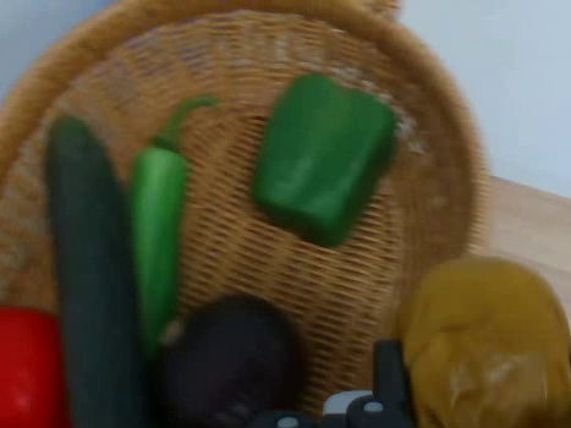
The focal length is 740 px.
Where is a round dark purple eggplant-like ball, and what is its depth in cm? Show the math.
Location: (221, 372)
Edge pixels: (156, 414), (295, 325)
Apparent span = sqrt((295 - 156)**2 + (414 - 325)**2) = 165 px
Physical span ~ 7.6 cm
Depth = focal length * physical span / apparent span = 740 * 7.6 / 165 = 34.1 cm
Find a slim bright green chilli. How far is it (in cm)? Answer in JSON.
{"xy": [157, 240], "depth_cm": 41.1}
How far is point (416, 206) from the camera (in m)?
0.419
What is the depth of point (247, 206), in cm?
43.9
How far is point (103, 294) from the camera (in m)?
0.357
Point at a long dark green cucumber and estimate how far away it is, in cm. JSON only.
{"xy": [99, 404], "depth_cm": 33.4}
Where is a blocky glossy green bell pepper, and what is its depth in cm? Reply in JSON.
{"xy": [323, 154], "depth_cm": 38.9}
